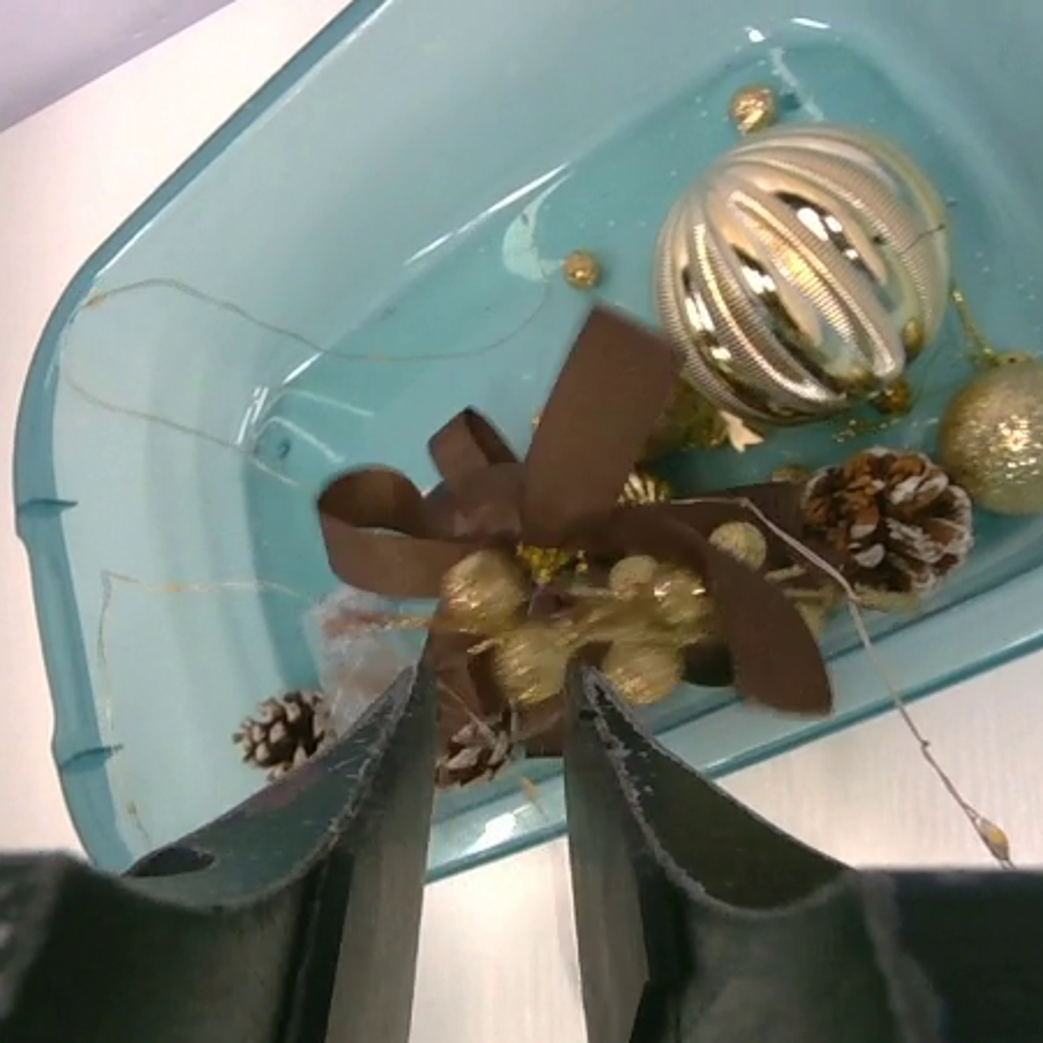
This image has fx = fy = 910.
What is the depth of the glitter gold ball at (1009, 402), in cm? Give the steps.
Actual span ≈ 3.4 cm
Edge pixels: (955, 478), (1040, 360)
Apparent span = √((1040 - 955)² + (478 - 360)²) = 145 px
Depth = focal length × actual span / apparent span = 910 × 3.4 / 145 = 21.3 cm
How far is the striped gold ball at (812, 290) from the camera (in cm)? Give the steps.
Actual span ≈ 6.7 cm
Edge pixels: (740, 146), (862, 390)
Apparent span = √((862 - 740)² + (390 - 146)²) = 273 px
Depth = focal length × actual span / apparent span = 910 × 6.7 / 273 = 22.3 cm
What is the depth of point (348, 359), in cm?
37.5
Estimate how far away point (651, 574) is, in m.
0.169
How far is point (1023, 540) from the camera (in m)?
0.232
